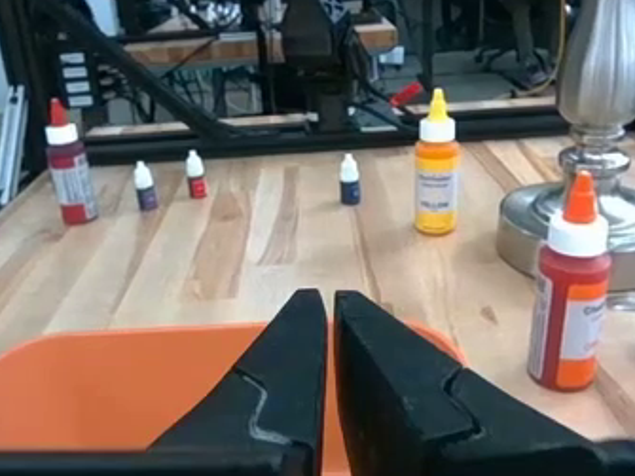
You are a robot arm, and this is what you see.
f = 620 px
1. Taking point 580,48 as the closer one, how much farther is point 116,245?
13.1 centimetres
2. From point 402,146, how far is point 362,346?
67.6 centimetres
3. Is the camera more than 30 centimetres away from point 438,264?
yes
